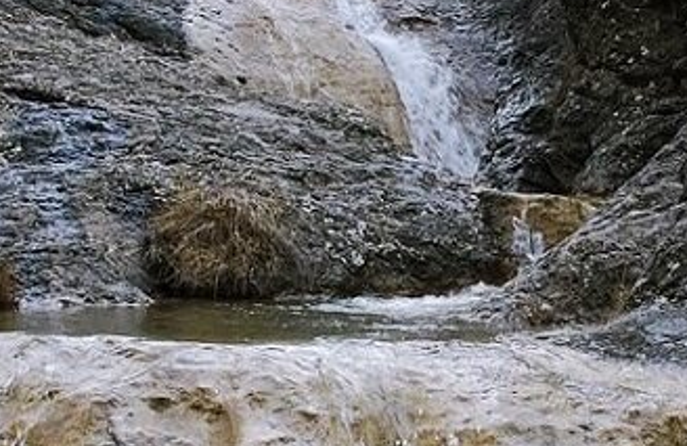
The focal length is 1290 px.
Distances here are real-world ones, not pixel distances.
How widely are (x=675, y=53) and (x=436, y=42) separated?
13.4 ft

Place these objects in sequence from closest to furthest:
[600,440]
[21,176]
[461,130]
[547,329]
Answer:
[600,440], [547,329], [21,176], [461,130]

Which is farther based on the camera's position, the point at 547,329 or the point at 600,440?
the point at 547,329

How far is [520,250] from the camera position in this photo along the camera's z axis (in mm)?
11357

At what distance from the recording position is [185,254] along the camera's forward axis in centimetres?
1021

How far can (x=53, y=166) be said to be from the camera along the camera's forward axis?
36.3 feet

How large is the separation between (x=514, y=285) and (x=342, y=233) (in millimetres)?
1868

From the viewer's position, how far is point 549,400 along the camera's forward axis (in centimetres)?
665

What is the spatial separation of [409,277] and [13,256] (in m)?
3.22

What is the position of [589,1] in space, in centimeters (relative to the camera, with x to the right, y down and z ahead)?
(269, -242, 1392)

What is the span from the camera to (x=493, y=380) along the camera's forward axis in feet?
22.6

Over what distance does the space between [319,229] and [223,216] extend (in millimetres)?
973

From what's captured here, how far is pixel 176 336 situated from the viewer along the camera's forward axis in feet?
26.5

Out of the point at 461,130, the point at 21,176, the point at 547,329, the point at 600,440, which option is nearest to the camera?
the point at 600,440

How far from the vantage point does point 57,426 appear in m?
6.17

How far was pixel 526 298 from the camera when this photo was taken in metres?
9.46

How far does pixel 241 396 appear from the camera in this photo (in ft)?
20.8

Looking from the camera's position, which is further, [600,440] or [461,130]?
[461,130]

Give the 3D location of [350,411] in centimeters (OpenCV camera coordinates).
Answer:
(4, 94, 644)

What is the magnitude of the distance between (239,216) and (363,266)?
1171 millimetres

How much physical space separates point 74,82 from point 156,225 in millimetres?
2569

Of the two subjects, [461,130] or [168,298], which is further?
[461,130]

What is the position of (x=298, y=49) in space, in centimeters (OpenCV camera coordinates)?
(-52, -205, 1530)
